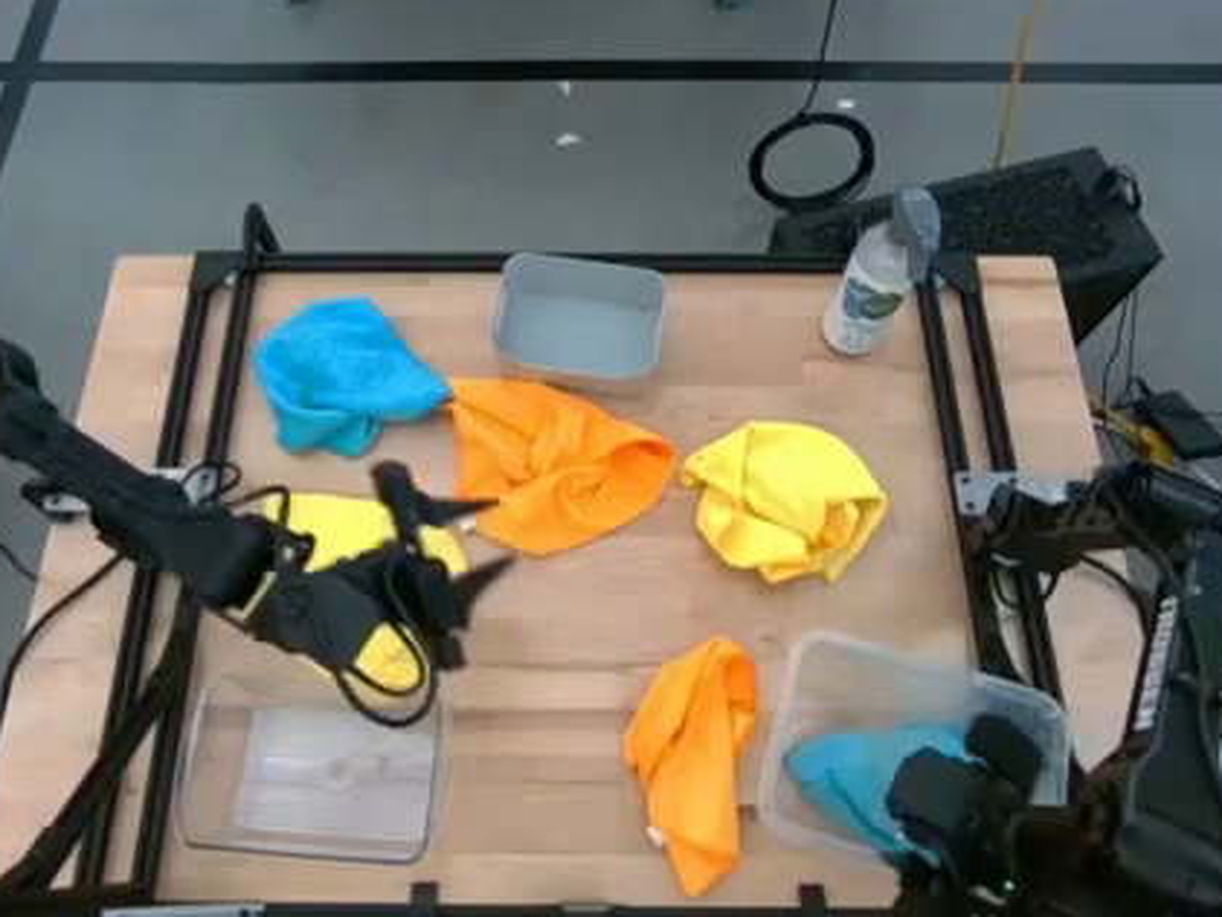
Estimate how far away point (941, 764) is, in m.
0.63
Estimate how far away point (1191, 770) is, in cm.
51.1
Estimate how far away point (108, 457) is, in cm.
67.9
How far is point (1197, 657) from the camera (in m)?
0.54
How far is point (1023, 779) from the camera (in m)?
0.67
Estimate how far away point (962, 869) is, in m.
0.63
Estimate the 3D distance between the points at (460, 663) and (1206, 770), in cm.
51.4
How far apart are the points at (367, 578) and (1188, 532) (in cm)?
56.9
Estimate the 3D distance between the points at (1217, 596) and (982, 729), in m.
0.20
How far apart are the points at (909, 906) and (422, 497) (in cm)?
45.1
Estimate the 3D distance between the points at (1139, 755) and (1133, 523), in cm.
17.4
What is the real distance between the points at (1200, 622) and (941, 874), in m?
0.24
